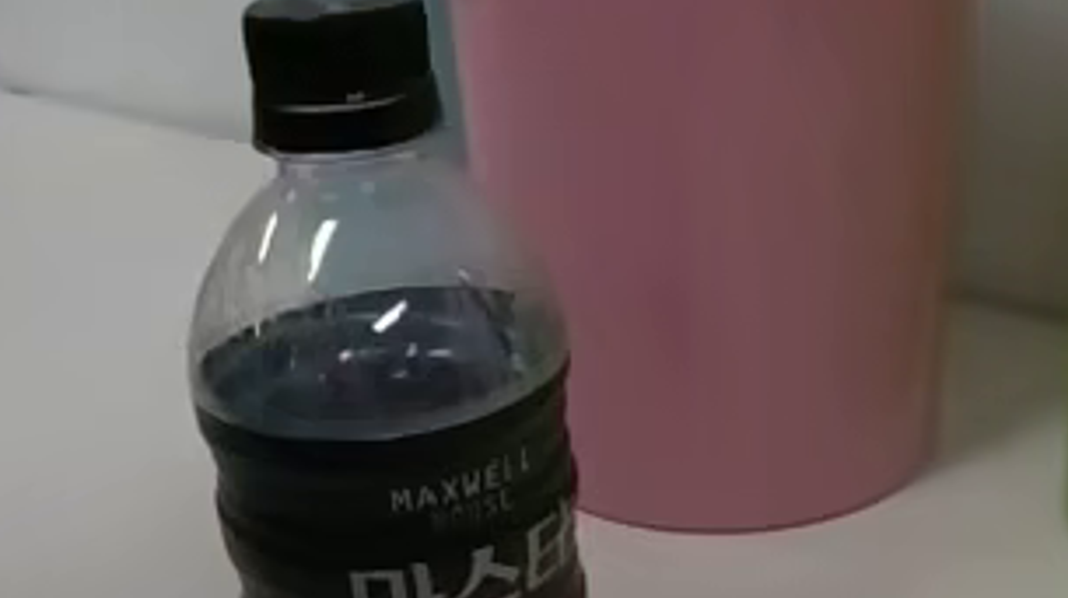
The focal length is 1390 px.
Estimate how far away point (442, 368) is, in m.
0.227
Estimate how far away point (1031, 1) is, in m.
0.505
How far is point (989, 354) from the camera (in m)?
0.521
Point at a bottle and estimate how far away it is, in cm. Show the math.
Location: (407, 494)
Opposite edges: (217, 501), (569, 425)
Apparent size = sqrt((569 - 217)^2 + (501 - 425)^2) = 360 px
True size ≈ 6.4 cm
Depth = focal length * true size / apparent size = 1390 * 6.4 / 360 = 24.7 cm
